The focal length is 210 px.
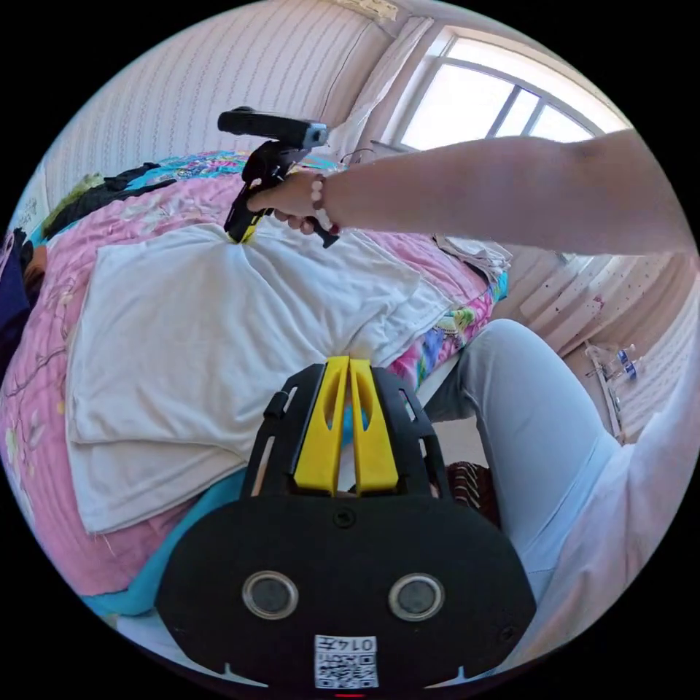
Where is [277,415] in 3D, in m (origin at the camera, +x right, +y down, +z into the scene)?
(-0.032, 0.024, 0.081)

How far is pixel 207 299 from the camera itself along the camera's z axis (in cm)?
18.0

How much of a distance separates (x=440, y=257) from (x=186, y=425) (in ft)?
1.989

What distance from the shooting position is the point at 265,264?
0.801 feet

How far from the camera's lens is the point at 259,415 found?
0.487 feet

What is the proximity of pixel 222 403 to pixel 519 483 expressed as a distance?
0.352 meters

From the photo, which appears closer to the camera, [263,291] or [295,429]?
[295,429]

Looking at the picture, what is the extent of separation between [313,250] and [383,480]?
32.4 cm

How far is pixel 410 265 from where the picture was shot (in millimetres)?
393

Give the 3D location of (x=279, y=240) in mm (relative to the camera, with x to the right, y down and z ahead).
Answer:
(-118, -186, 287)

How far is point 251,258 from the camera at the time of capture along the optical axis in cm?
24.2

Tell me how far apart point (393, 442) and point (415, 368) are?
184 mm

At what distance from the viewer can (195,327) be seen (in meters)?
0.159

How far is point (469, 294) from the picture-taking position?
43.7 cm

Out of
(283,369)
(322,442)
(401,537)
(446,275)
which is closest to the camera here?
(401,537)

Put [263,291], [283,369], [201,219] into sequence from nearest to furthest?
1. [283,369]
2. [263,291]
3. [201,219]

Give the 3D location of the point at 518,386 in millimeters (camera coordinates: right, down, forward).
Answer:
(266, 48, 267)

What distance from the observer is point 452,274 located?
0.443 meters

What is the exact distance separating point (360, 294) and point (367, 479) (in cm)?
23.5

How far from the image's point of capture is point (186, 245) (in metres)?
0.210

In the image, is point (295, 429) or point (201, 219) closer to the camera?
point (295, 429)

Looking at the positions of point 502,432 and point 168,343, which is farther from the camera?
point 502,432

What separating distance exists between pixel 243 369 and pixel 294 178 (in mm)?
200
